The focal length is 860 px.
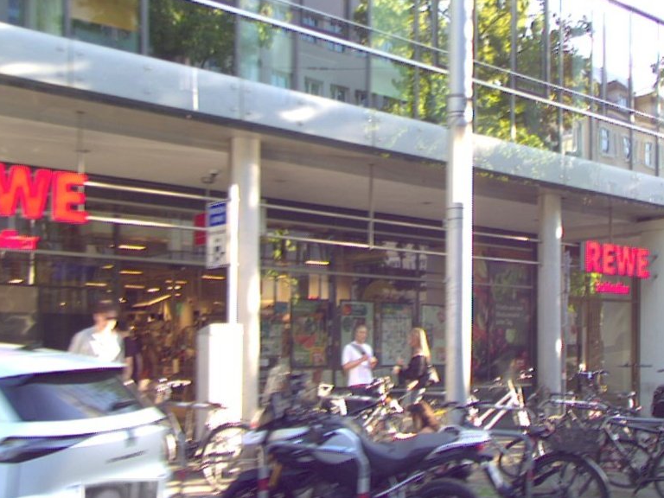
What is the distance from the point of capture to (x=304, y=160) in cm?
1263

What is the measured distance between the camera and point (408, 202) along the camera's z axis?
52.6 ft

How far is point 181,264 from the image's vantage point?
14153mm

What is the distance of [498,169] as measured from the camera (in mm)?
13727

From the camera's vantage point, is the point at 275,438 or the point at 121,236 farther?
the point at 121,236

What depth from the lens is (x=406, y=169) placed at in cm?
1362

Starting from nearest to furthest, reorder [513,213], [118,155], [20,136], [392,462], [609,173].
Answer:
[392,462] → [20,136] → [118,155] → [609,173] → [513,213]

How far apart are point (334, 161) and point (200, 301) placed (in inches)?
252

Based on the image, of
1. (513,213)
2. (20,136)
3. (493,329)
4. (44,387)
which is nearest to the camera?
(44,387)

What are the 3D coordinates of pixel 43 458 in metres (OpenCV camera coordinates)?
(-1.58, 1.10, 4.62)

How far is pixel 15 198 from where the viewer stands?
31.2 feet

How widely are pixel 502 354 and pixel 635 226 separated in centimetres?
378

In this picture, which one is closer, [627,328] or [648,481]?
[648,481]

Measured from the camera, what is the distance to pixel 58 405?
4883 mm

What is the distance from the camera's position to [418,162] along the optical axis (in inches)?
514

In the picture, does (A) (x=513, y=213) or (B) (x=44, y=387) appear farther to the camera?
(A) (x=513, y=213)

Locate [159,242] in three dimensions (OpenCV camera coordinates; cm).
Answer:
(-287, -9, 1440)

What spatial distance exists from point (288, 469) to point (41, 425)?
232 centimetres

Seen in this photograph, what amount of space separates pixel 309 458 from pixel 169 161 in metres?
7.08

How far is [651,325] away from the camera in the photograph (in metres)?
17.4

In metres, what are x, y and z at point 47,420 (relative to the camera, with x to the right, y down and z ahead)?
(-1.58, 0.92, 4.72)

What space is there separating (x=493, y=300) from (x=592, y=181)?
4354mm

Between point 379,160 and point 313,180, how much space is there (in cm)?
143
